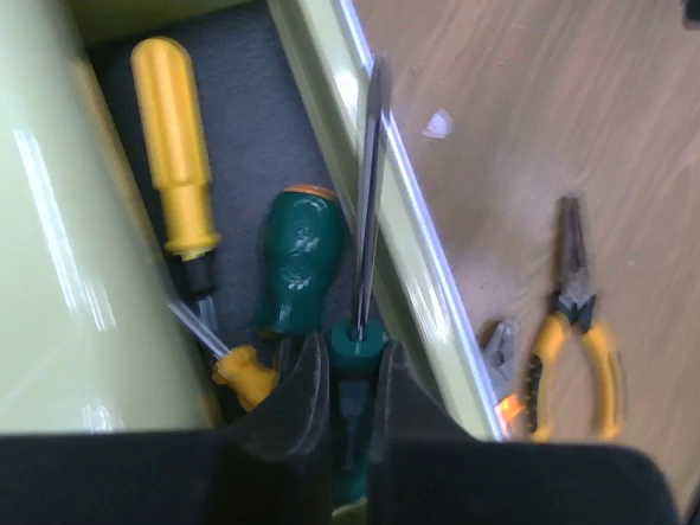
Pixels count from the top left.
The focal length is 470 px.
how far is the hand from the green-handled screwdriver at (357, 343) at the finger tips
[cm]
2.1 centimeters

Tell me the along-axis distance from the gripper's tips to the yellow-handled screwdriver at (161, 65).
(A) 4.0 centimeters (B) 15.3 centimeters (C) 6.2 centimeters (D) 9.8 centimeters
D

What lateral offset do the fingertips have to make up to be aligned with the yellow-handled screwdriver at (161, 65)?
(A) right by 7.8 centimeters (B) left by 7.8 centimeters
B

